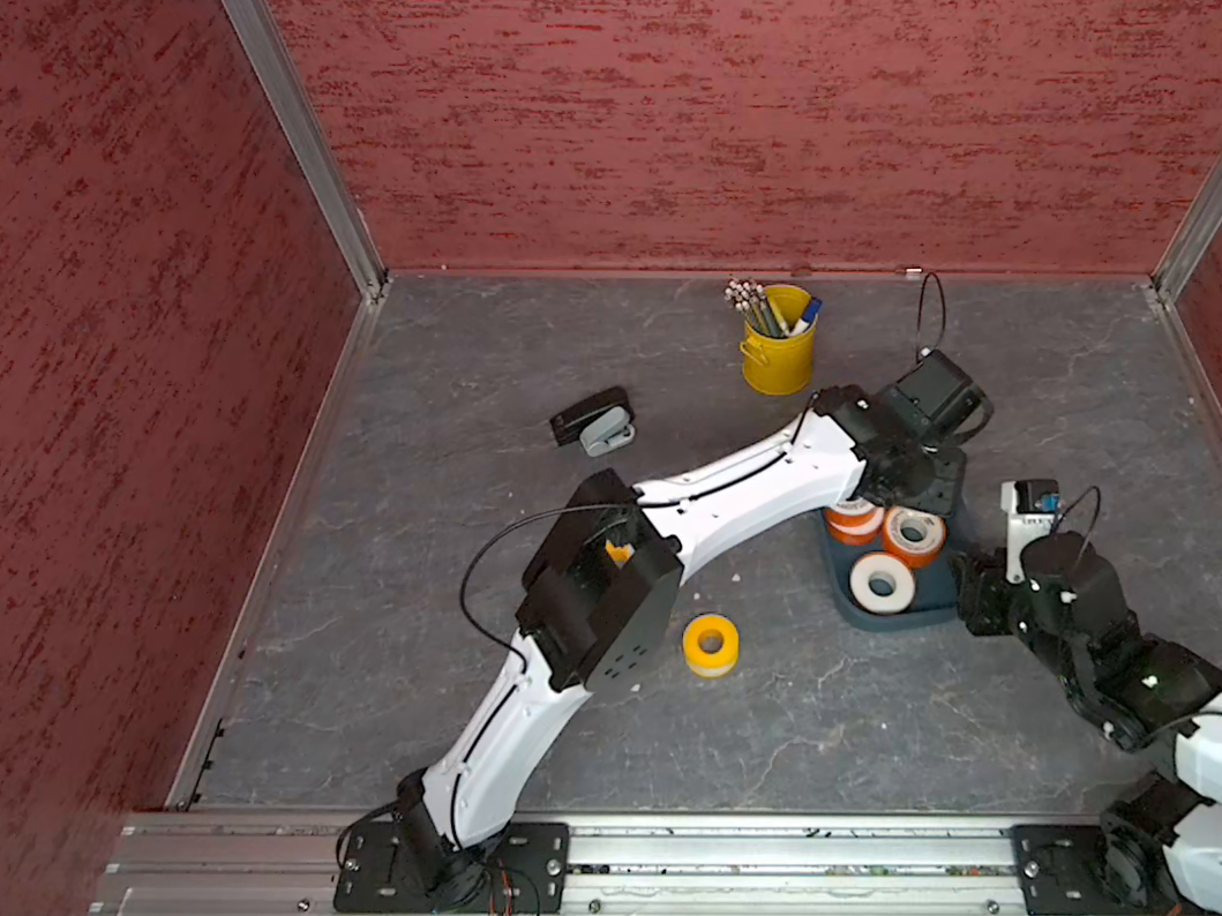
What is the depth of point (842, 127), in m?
1.066
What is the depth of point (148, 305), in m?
0.802
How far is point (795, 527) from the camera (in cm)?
97.9
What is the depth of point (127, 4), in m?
0.769
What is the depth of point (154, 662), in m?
0.811
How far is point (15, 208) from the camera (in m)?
0.652
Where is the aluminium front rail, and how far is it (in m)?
(913, 864), 0.768 m
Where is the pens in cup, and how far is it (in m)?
(748, 295), 0.979 m
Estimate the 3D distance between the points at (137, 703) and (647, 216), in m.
0.790
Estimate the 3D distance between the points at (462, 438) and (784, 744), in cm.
53.3
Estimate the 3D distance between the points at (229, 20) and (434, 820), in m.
0.849
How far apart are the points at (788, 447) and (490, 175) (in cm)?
70.2
